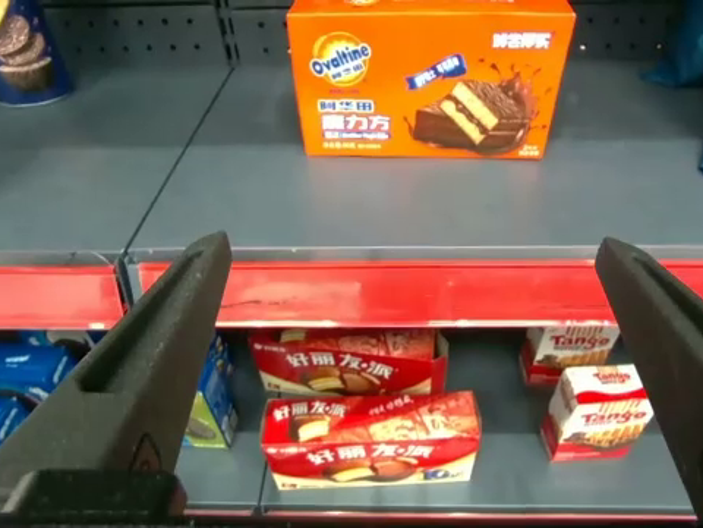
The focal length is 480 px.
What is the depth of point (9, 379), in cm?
54.5
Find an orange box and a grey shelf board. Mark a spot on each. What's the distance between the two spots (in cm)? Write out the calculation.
Orange box: pixel (429, 74), depth ≈ 33.4 cm
Grey shelf board: pixel (299, 206), depth ≈ 32.1 cm
Difference in the image plane ≈ 12.9 cm
Depth difference = 33.4 − 32.1 = 1.3 cm
Distance = √(difference in the image plane² + depth difference²) = √(12.9² + 1.3²) = 13.0 cm
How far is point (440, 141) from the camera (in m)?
0.358
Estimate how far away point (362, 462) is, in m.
0.526
